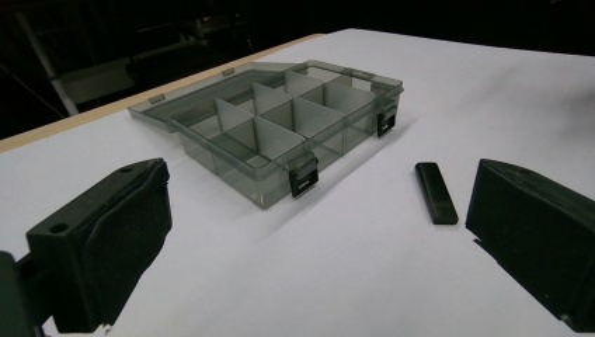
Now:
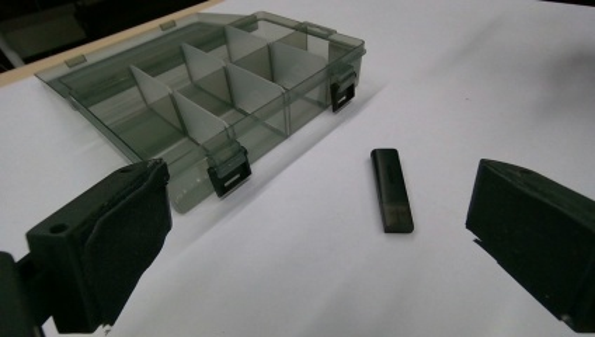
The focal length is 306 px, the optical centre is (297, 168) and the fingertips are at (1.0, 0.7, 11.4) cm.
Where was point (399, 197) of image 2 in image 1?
[443, 196]
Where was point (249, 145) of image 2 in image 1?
[318, 156]
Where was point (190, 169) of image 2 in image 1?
[277, 171]
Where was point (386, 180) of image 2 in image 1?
[431, 184]
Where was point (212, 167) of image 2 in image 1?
[293, 170]
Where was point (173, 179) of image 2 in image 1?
[259, 179]
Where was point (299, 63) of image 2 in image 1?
[349, 98]
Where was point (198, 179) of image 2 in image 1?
[278, 181]
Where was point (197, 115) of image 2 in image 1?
[274, 134]
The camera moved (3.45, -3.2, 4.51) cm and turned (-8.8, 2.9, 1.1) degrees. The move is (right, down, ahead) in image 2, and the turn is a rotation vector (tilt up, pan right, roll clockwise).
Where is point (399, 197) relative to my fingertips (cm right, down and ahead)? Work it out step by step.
Match in image 1: (443, 196)
Lens distortion: small
Without the rotation = (443, 196) rotated by (8.8, -2.9, -1.1) degrees = (424, 146)
Shift in y = 146 − 197 = -51 px
Pixels from centre = 146 − 168 = -22 px
Depth = (focal length × move down − pixels from centre × move ahead) / shift = (306 × (-3.2) − (-22) × 4.51) / (-51) = (-979.2 − (-99.22)) / (-51) = -879.98 / (-51) = 17.3 cm
Right of the camera = (x − centre x) × depth / focal length = (399 − 297) × 17.3 / 306 = 5.8 cm
Down from the camera = (y − centre y) × depth / focal length = (197 − 168) × 17.3 / 306 = 1.6 cm
From the fingertips = (right, down, depth) − fingertips = (5.8, 1.6, 17.3) − (1.0, 0.7, 11.4) = (4.8, 0.9, 5.9) cm
Between the fingers? no
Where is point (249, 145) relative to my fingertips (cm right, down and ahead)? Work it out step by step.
Match in image 1: (318, 156)
Lens distortion: small
Without the rotation = (318, 156) rotated by (8.8, -2.9, -1.1) degrees = (302, 108)
Shift in x = 302 − 249 = 53 px
Pixels from centre = 302 − 297 = 5 px
Depth = (focal length × move right − pixels from centre × move ahead) / shift = (306 × 3.45 − 5 × 4.51) / 53 = (1055.7 − 22.55) / 53 = 1033.15 / 53 = 19.5 cm
Right of the camera = (x − centre x) × depth / focal length = (249 − 297) × 19.5 / 306 = -3.1 cm
Down from the camera = (y − centre y) × depth / focal length = (145 − 168) × 19.5 / 306 = -1.5 cm
From the fingertips = (right, down, depth) − fingertips = (-3.1, -1.5, 19.5) − (1.0, 0.7, 11.4) = (-4.1, -2.2, 8.1) cm
Between the fingers? no
